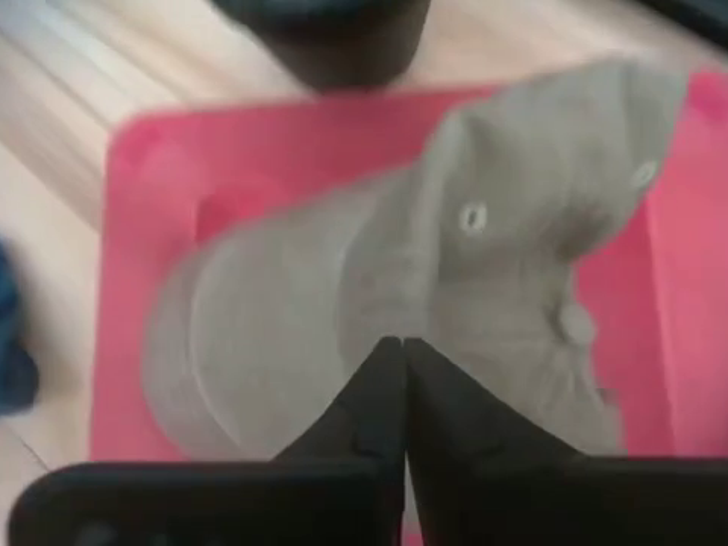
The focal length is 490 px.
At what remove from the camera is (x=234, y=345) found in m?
0.18

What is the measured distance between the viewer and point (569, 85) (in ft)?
0.46

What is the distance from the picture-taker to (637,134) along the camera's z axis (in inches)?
5.51

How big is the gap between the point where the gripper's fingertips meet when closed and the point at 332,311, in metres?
0.06

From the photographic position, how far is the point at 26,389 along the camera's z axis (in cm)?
25.0

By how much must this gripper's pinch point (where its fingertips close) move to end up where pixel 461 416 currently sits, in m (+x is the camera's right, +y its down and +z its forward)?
(0.005, 0.001, -0.040)

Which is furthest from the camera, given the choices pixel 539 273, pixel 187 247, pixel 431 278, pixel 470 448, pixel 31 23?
pixel 31 23

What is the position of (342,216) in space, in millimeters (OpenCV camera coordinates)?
(-8, -21, 178)

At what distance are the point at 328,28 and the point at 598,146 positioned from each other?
4.10 inches

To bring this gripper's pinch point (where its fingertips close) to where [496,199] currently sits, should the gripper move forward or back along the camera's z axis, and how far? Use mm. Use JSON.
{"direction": "forward", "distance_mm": 30}

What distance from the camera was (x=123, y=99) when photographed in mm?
287

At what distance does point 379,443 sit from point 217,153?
20.3cm

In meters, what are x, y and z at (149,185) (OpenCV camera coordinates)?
(-0.098, -0.040, 0.222)

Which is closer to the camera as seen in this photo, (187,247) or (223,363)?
(223,363)

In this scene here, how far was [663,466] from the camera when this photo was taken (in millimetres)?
36

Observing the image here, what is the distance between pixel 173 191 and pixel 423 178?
0.15m

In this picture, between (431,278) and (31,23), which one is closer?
(431,278)

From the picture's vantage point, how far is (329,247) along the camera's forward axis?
0.570ft

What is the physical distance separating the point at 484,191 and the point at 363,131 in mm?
129

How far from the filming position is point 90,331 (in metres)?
0.27

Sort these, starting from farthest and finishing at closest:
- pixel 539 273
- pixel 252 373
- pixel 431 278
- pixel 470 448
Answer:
pixel 252 373 → pixel 539 273 → pixel 431 278 → pixel 470 448

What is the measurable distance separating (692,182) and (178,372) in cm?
24.9

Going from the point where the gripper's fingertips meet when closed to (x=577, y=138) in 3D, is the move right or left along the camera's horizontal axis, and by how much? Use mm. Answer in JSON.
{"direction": "right", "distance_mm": 51}

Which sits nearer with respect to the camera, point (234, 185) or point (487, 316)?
point (487, 316)

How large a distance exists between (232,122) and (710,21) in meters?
0.24

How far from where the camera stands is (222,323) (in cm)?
18.8

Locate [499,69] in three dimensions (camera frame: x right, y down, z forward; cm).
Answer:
(7.2, -10.8, 26.0)
